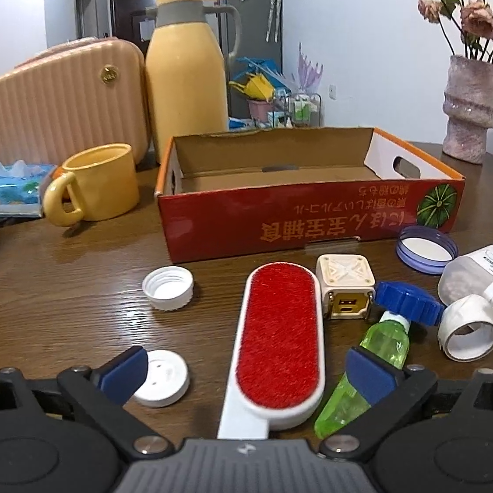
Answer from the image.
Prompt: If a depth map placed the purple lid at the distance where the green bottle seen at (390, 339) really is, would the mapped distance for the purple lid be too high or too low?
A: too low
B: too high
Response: A

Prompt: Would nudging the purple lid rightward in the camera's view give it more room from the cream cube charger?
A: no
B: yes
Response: B

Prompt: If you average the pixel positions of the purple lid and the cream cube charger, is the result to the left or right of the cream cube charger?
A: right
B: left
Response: A

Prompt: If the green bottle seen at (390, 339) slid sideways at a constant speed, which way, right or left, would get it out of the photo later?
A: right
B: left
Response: B

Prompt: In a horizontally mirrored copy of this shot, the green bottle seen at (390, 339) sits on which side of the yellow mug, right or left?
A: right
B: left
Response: B

